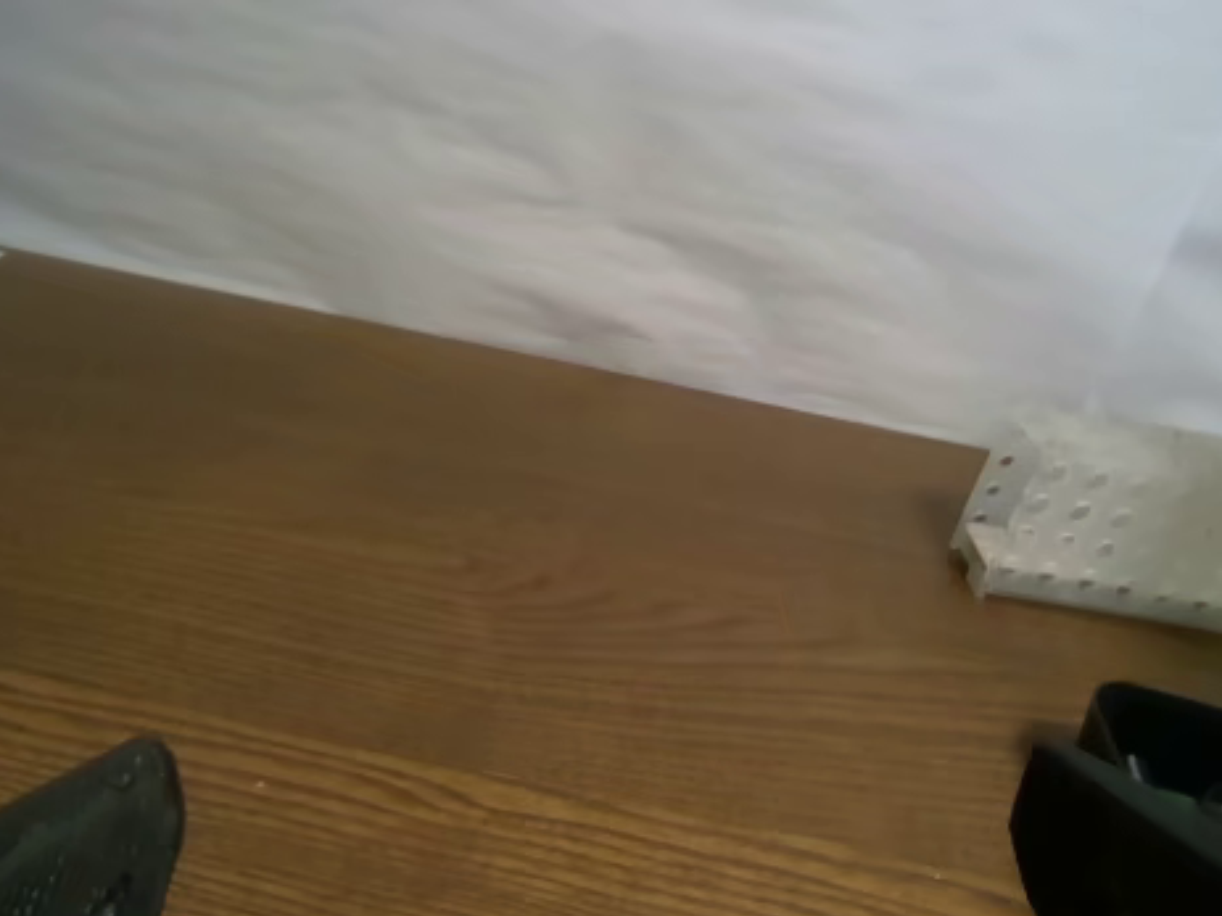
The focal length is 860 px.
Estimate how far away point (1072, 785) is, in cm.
8.4
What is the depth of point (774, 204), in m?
0.57
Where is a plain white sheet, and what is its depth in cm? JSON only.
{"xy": [911, 215], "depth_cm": 56.1}
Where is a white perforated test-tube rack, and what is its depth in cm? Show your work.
Location: (1157, 523)
Edges: (1153, 619), (1185, 431)
Apparent span = sqrt((1185 - 1153)^2 + (619 - 431)^2) = 191 px
Real span: about 10.3 cm
Distance = focal length * real span / apparent span = 860 * 10.3 / 191 = 46.4 cm
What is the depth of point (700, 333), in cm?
62.0
